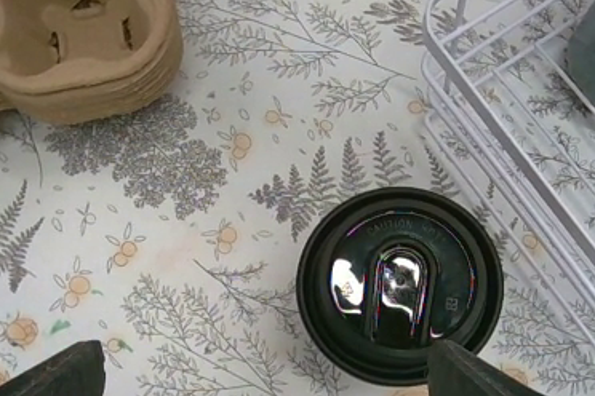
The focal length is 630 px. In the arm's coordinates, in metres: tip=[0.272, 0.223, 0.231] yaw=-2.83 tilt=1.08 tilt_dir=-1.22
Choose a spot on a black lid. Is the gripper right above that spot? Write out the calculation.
Black lid: at (399, 272)
Spot straight below the gripper: (293, 387)
Offset right in the picture ~ 0.048 m
Offset up in the picture ~ 0.044 m
Picture right, in the arm's axes = (cos(yaw), sin(yaw)) = (cos(-2.83), sin(-2.83)) = (-0.952, -0.307)
Picture up, in the arm's axes = (-sin(yaw), cos(yaw)) = (0.307, -0.952)
Move = offset right * picture right + offset up * picture up = 0.048 * (-0.952, -0.307) + 0.044 * (0.307, -0.952) = (-0.032, -0.057) m
Goal = tip + move = (0.272, 0.223) + (-0.032, -0.057) = (0.240, 0.166) m
Length of the move = sqrt((-0.032)**2 + (-0.057)**2) = 0.065 m
Lined up (within 0.02 m)? 0.065 >= 0.02, so no
